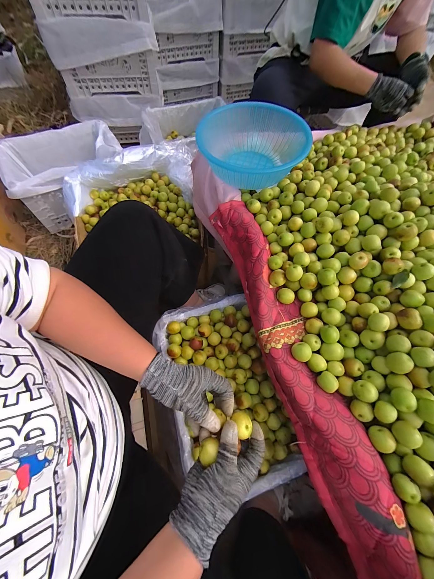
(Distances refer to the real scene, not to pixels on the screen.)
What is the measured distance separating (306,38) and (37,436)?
48.60 inches

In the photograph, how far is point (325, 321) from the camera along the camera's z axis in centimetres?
42.8

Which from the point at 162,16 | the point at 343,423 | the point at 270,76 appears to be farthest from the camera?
the point at 162,16

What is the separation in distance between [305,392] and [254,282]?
0.229 meters

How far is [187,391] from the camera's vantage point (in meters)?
0.294

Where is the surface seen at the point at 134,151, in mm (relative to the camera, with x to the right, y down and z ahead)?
(-288, -481, 745)

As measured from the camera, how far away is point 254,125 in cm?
61.7

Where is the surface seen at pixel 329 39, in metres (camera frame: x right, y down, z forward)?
(0.358, -0.799, 0.684)

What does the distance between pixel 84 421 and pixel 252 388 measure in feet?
1.202

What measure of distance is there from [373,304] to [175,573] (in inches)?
18.53

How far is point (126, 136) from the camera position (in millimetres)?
1216

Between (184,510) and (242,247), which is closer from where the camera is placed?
(184,510)

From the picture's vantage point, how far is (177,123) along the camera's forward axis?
3.388ft

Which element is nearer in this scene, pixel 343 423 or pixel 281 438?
pixel 343 423

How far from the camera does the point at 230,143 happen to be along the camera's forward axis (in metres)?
0.646

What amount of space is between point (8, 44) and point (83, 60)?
4.039 feet

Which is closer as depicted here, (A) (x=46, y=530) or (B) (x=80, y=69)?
(A) (x=46, y=530)

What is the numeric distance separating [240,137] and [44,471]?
2.615ft

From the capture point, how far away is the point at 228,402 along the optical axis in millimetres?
323

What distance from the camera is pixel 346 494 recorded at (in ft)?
1.035

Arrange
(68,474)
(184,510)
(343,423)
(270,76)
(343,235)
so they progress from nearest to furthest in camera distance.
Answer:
(68,474) → (184,510) → (343,423) → (343,235) → (270,76)

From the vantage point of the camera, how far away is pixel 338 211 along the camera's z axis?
514mm

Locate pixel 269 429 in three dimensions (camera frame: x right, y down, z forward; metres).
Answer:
(0.117, 0.314, 0.481)
